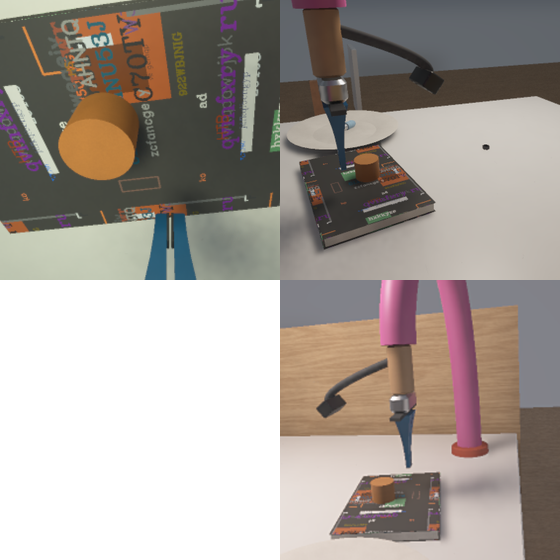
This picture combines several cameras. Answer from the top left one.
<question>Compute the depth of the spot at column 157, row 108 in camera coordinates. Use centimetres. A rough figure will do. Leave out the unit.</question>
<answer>16</answer>
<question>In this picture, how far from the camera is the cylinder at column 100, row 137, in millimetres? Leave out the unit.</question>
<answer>137</answer>
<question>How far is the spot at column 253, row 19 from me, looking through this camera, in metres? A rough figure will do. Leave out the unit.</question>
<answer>0.13</answer>
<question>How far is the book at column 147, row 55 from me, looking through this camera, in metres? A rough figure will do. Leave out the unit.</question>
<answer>0.14</answer>
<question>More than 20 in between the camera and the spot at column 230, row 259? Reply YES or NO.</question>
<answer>NO</answer>
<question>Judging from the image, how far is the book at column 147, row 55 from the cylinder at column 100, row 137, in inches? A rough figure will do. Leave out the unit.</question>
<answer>2</answer>
